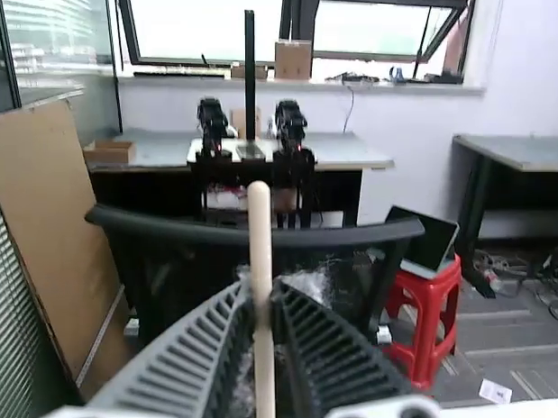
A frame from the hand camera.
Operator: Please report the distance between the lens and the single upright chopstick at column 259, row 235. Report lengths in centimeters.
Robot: 12.2 centimeters
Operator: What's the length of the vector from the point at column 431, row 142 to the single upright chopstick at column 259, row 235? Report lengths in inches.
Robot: 85.0 inches
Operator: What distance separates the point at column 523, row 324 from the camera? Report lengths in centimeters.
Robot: 176.3 centimeters
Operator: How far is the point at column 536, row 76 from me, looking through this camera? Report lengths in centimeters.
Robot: 203.6 centimeters
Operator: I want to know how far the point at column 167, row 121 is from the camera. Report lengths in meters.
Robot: 1.843 meters
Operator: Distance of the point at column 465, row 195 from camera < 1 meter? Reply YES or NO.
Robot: NO
